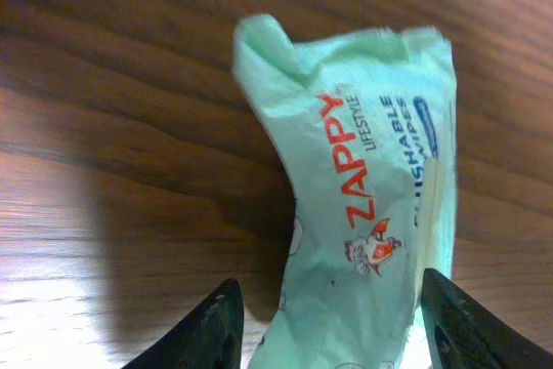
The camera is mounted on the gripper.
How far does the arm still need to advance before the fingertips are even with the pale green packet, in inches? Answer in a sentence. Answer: The fingertips would come level with the pale green packet after a forward move of 1.3 in.
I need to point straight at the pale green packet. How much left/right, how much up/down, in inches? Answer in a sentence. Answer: Aligning the claw with the pale green packet in the tool frame takes 0.3 in right and 2.1 in up.
